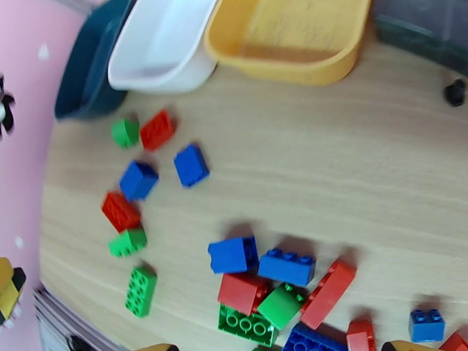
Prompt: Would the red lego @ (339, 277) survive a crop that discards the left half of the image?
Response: Yes.

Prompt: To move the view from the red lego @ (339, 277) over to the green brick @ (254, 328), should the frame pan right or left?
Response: Left.

